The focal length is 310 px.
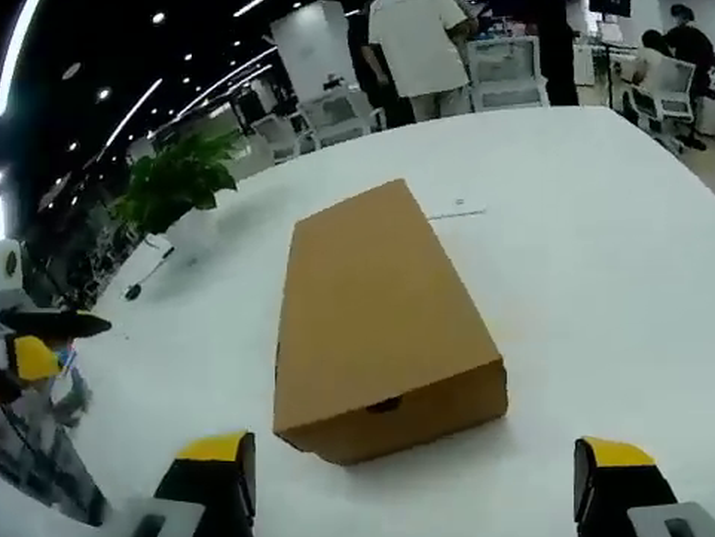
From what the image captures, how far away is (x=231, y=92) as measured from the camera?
5093mm

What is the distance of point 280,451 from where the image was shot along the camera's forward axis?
0.269 metres

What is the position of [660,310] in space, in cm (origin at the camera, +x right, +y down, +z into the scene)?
(30.0, 3.3, 20.0)

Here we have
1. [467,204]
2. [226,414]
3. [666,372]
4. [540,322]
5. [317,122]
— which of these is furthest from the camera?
[317,122]

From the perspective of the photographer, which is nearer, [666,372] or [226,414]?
[666,372]

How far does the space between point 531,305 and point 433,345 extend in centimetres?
16.0

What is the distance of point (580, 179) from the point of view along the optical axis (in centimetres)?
41.1

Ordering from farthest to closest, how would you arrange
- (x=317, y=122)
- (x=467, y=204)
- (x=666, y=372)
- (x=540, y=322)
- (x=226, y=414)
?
(x=317, y=122) > (x=467, y=204) > (x=226, y=414) > (x=540, y=322) > (x=666, y=372)

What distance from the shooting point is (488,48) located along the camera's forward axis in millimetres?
1404

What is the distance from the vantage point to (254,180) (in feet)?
3.846

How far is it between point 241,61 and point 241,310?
6.273 m

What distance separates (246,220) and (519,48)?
1.823 meters

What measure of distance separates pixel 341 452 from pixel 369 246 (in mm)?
187

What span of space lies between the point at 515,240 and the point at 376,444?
0.298 m

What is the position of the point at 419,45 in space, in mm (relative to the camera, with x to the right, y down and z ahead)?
(295, -1286, 1430)

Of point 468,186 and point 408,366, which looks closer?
point 408,366

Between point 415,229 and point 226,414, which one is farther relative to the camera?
point 226,414

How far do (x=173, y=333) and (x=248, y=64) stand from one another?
6.168 m

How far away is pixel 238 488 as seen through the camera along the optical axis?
6.8cm

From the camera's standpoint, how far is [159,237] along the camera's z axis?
4.342 ft

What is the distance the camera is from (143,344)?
1.909 feet

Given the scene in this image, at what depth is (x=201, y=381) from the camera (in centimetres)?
40.0

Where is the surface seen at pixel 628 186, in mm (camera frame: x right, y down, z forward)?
(427, -150, 354)
